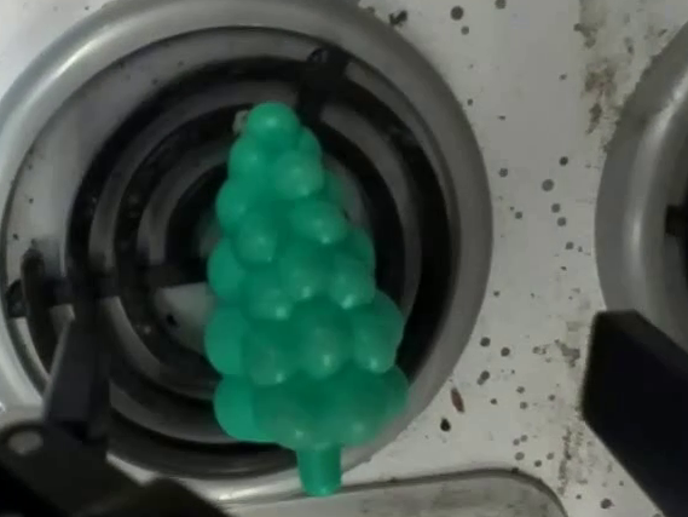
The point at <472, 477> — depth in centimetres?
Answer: About 27.2 centimeters.
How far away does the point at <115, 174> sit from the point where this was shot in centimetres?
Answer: Close to 20.3 centimeters.
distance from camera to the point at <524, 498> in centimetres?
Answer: The camera is 27.6 centimeters from the point at <524, 498>.
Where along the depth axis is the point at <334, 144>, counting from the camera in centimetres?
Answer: About 21.3 centimeters.
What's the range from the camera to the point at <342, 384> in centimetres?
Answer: 19.1 centimeters from the camera.
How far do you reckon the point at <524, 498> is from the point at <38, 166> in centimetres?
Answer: approx 17.2 centimeters
